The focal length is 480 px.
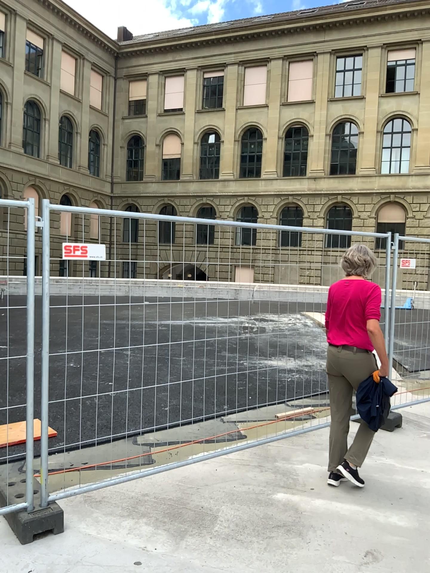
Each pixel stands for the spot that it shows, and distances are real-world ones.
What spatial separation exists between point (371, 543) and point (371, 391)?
1.03 meters

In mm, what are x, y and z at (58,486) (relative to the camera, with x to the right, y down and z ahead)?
(-1123, 1431, 3406)

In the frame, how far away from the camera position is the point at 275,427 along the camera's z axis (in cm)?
470

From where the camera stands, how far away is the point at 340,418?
3.47m

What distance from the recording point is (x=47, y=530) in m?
2.83

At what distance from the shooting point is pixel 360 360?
339cm

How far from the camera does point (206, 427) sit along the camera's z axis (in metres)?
4.62

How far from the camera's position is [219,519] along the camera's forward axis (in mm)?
3025

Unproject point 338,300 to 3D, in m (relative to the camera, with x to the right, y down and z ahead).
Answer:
(0.88, 0.11, 3.45)

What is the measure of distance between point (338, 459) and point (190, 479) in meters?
1.10

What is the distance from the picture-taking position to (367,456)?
406 centimetres

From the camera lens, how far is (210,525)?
2.95 meters

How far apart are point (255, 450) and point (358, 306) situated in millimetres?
1619

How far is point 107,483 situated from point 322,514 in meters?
1.52

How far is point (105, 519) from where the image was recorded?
9.82 feet

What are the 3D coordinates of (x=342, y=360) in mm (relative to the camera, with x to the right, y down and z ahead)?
(896, 534, 3383)
